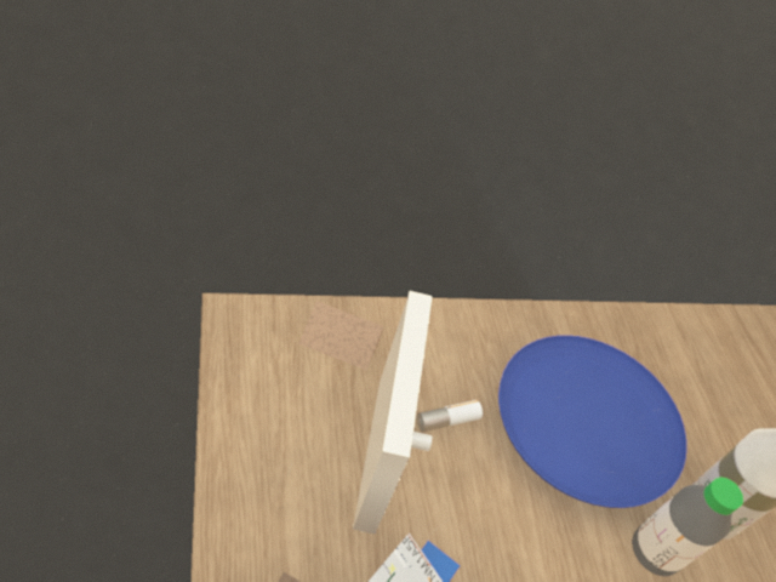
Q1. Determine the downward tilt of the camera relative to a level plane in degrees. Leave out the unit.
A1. 48

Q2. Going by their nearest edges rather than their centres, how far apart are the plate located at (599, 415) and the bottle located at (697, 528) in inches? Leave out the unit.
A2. 0.5

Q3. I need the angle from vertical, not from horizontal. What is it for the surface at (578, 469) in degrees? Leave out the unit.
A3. 90

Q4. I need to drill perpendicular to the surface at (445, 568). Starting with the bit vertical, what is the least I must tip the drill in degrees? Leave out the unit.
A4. 0

